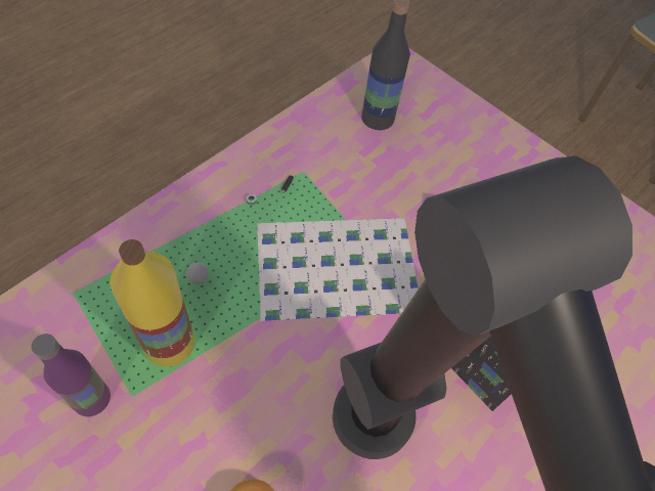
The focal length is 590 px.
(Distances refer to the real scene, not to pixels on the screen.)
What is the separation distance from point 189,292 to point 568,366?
0.78 metres

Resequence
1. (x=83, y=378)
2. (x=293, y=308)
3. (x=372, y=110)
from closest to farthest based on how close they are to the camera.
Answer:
1. (x=83, y=378)
2. (x=293, y=308)
3. (x=372, y=110)

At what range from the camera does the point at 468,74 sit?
2.56 metres

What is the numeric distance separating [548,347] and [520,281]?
65 millimetres

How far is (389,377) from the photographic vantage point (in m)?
0.69

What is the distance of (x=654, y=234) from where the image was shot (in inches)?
47.84

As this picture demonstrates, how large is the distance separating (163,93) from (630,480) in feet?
7.44

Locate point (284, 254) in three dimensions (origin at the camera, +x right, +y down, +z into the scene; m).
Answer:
(-0.083, 0.017, 1.126)

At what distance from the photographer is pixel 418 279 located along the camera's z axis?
1118mm

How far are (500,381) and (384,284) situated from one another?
0.29 m

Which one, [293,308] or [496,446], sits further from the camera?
[293,308]

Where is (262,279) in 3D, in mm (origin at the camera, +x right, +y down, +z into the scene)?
(-121, 64, 1093)

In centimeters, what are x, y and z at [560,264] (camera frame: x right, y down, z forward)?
(15.0, 1.2, 37.9)

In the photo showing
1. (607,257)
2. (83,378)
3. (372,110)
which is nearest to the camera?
(607,257)

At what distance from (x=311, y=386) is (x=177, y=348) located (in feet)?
0.76

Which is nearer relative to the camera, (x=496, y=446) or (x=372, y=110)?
(x=496, y=446)

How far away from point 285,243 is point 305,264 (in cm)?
6.0

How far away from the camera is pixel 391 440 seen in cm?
92.2

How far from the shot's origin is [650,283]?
1151 millimetres

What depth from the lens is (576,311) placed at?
15.80 inches

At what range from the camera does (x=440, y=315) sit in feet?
1.63

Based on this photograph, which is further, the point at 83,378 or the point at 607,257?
the point at 83,378

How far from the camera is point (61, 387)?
2.696ft
